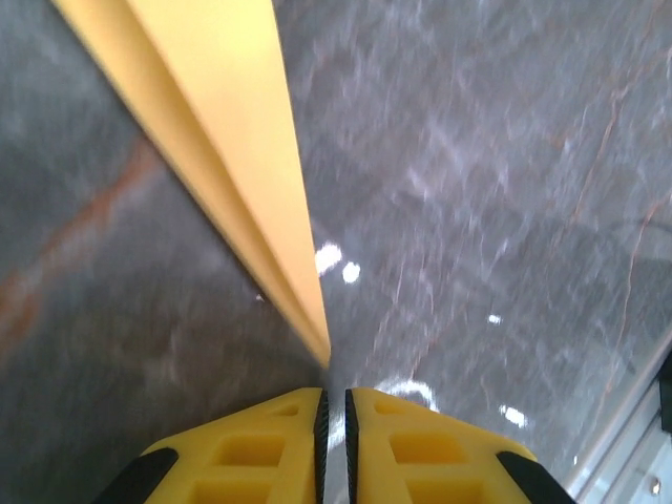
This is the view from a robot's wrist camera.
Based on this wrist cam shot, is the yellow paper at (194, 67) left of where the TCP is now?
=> Yes.
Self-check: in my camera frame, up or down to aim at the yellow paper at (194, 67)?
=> Up.
